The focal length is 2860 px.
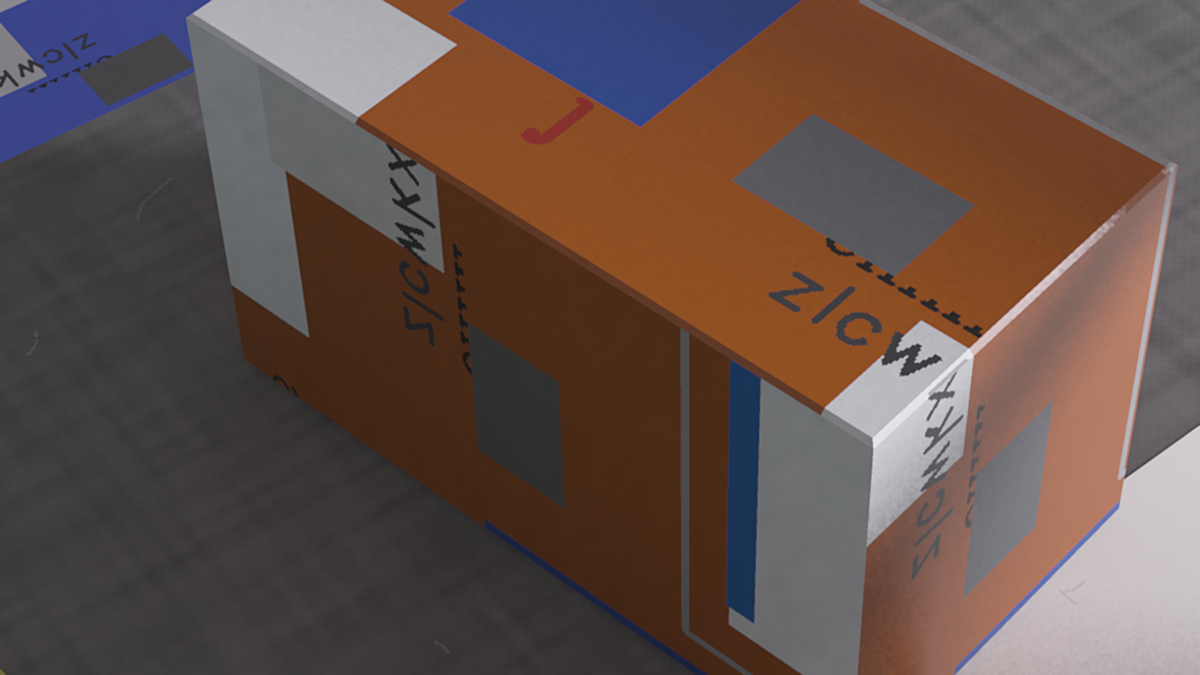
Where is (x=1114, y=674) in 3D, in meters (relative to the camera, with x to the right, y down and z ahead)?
(0.078, 0.051, 0.433)

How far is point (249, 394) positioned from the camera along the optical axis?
476 millimetres

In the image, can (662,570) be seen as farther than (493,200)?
Yes

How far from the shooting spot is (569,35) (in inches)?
16.49

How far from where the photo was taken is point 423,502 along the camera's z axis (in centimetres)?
45.9

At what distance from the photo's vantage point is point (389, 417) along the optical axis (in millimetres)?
455

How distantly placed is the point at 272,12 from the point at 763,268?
0.293 ft

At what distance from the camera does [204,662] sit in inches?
17.27

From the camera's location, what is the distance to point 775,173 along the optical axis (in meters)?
0.398

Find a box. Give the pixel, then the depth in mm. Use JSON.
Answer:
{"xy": [699, 301], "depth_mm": 382}

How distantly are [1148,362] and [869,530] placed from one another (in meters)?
0.116

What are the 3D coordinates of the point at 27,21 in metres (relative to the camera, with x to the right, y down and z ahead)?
(-0.302, -0.167, 1.510)

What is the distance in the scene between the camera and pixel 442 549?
0.453 m

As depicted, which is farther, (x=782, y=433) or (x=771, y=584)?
(x=771, y=584)

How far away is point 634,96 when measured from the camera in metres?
0.410

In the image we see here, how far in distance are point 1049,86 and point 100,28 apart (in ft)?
3.435

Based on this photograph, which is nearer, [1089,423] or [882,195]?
[882,195]

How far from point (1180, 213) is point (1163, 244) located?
0.093 metres
